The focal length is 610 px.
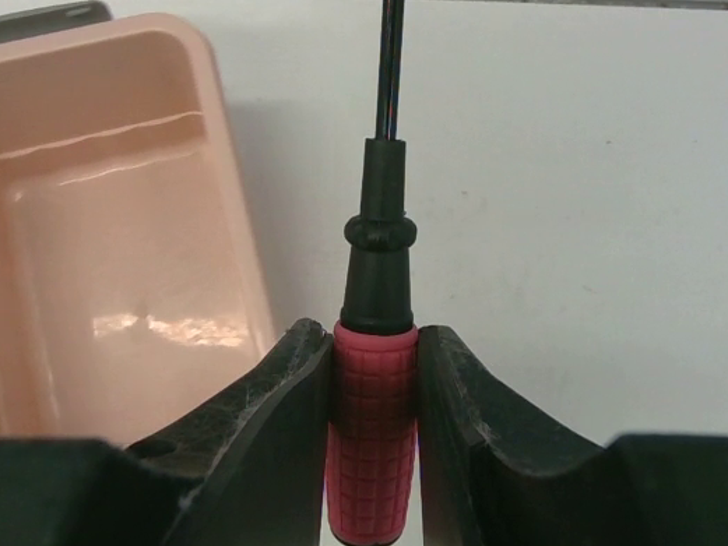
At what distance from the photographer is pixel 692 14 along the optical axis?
500 mm

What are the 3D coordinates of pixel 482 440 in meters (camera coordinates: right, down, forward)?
(0.015, 0.021, 0.075)

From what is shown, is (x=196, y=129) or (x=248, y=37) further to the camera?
(x=248, y=37)

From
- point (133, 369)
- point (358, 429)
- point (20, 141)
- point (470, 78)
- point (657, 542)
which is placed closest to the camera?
point (657, 542)

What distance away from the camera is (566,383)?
461mm

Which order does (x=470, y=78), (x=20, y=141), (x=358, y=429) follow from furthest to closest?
(x=470, y=78) > (x=20, y=141) > (x=358, y=429)

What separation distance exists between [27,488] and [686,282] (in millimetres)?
518

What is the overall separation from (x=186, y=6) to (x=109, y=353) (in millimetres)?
284

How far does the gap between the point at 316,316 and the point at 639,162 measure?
0.288 metres

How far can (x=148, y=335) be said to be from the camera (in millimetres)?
455

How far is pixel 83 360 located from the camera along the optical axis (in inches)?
17.81

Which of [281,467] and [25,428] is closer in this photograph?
[281,467]

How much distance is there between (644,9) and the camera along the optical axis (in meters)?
0.500

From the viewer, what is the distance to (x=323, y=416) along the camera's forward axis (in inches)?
4.83

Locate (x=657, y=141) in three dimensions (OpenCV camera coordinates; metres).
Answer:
(0.242, -0.108, 0.485)

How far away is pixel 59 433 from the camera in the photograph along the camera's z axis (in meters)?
0.446

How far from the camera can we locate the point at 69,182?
1.529ft

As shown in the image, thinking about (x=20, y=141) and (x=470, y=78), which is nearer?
(x=20, y=141)

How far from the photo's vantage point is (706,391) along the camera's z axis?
46.2cm

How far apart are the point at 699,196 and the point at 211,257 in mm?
392

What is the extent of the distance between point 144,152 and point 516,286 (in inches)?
11.94

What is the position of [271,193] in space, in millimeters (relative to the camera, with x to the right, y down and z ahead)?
(-71, -62, 474)

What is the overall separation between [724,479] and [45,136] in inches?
18.40
